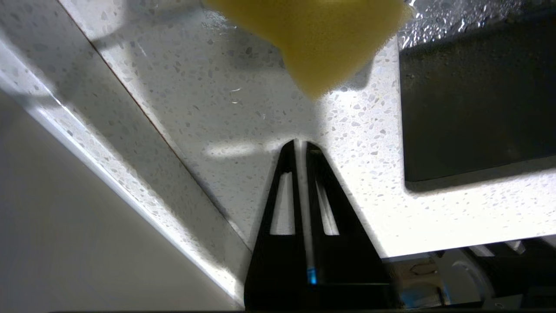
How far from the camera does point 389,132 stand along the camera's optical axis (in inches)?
7.33

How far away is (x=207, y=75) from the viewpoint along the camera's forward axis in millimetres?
161

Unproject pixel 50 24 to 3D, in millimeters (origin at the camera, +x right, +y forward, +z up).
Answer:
(-104, 127, 62)

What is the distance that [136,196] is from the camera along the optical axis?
0.168 meters

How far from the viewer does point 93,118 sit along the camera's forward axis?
5.48 inches

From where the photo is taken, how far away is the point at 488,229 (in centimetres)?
26.4

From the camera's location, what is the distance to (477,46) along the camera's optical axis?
0.337 metres

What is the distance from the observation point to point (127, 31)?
14.4 cm

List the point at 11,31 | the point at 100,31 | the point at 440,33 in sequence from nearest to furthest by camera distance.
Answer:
the point at 11,31, the point at 100,31, the point at 440,33

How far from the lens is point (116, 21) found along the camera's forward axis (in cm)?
14.1

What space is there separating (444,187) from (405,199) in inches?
1.24

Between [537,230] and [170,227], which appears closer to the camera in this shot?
[170,227]

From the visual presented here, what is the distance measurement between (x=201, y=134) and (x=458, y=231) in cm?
25.2

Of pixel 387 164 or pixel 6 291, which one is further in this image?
pixel 387 164

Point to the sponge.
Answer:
(321, 39)

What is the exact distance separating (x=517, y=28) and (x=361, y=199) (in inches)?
11.79

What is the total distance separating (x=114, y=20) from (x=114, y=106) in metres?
0.044

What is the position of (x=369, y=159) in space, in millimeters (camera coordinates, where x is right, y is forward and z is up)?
(65, 204, 0)
